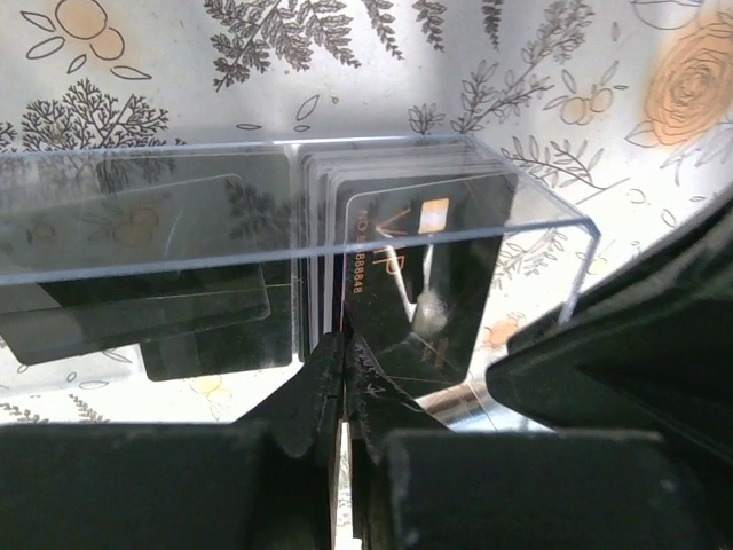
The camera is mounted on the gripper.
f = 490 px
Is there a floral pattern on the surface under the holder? Yes, the surface is printed with flowers and leaves.
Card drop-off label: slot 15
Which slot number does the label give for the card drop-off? The label gives slot 15.
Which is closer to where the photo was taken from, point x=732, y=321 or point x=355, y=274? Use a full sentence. Looking at point x=732, y=321 and point x=355, y=274, what sits nearer the lens is point x=732, y=321.
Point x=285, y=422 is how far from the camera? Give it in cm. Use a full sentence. The camera sees point x=285, y=422 at a depth of 7.9 cm.
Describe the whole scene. A clear holder with dark cards in it sits on a pale surface printed with leaves and orange flowers. One of the cards has VIP written on it. Black gripper parts reach in from the bottom and right of the view.
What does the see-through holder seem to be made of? Clear plastic
